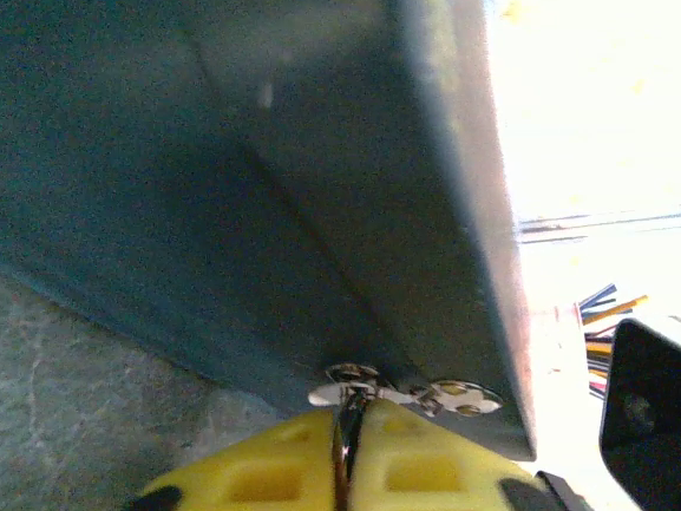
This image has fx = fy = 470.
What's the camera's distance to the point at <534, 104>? 56.1 centimetres
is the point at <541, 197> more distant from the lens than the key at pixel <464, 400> Yes
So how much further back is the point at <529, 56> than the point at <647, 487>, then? 39.2 centimetres
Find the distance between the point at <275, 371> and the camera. 10.3 centimetres
